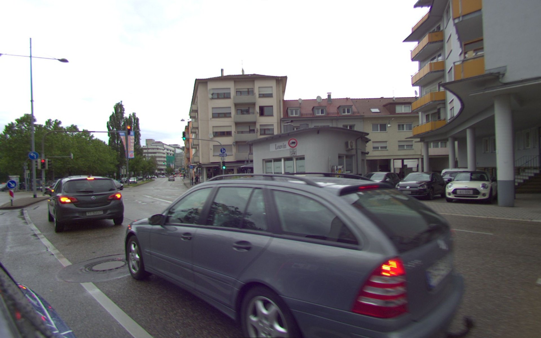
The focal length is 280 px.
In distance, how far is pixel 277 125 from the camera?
4401cm

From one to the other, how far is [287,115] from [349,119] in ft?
31.5

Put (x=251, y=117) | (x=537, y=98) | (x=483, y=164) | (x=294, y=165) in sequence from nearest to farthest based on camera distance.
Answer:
(x=537, y=98)
(x=294, y=165)
(x=483, y=164)
(x=251, y=117)

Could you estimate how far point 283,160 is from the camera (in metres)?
21.3

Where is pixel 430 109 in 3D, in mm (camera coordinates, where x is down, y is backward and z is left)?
(-6028, -29868, -17452)

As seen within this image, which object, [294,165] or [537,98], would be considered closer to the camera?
[537,98]

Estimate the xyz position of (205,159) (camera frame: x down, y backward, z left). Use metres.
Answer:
(-1.36, -43.93, 9.49)

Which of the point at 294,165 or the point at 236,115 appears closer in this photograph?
the point at 294,165

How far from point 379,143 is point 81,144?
6489cm

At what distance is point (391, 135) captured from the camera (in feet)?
144

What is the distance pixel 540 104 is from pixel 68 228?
1946 centimetres

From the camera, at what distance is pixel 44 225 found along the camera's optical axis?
883cm

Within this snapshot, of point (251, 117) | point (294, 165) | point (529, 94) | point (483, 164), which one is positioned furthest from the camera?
point (251, 117)

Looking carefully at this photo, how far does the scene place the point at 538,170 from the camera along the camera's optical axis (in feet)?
56.6

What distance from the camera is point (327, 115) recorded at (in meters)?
44.7

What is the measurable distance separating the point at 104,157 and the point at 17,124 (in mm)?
28042

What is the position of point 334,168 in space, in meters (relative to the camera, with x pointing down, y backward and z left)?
(-0.01, -17.85, -4.30)

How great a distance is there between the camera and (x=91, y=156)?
70.5m

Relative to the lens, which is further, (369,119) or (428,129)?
(369,119)

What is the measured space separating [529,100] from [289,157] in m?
13.1

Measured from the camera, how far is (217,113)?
43589 mm

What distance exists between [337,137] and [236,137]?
2584cm

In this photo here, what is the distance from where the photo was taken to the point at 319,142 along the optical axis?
18.1 metres
